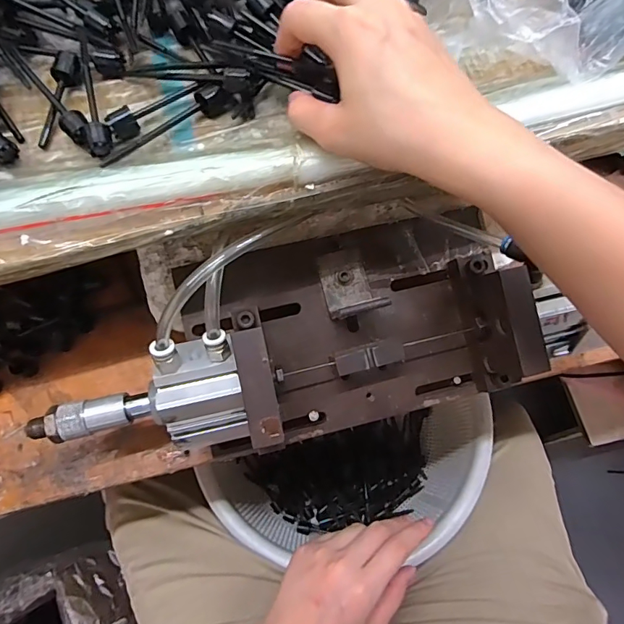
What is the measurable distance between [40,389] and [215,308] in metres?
0.193

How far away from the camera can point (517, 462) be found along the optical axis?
0.537 m

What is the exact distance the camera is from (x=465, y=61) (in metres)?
0.303

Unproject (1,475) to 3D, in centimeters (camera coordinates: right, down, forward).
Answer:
(-23.2, 12.3, 33.3)

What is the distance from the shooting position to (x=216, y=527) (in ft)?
1.576

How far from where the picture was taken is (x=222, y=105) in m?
0.283

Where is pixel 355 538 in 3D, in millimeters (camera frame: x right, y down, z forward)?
(33, 173, 339)

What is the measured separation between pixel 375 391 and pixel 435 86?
8.50 inches

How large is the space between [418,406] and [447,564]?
24.5 centimetres

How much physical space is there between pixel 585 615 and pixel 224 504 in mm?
370

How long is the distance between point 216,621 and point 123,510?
152mm

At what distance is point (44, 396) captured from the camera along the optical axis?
352 mm

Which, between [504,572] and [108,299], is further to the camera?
[504,572]

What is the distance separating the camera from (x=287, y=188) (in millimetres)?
258

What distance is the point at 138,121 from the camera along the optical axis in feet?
0.889

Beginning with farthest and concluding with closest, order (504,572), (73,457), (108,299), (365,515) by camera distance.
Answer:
(365,515)
(504,572)
(108,299)
(73,457)

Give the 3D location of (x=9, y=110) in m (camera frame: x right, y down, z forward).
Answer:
(-0.186, -0.124, 0.272)

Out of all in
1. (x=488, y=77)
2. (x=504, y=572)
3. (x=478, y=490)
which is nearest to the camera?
(x=488, y=77)

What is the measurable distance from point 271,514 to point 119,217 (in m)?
0.459

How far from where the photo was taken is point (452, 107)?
0.205 m

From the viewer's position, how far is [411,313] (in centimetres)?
34.8

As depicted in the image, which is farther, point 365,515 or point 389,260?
point 365,515
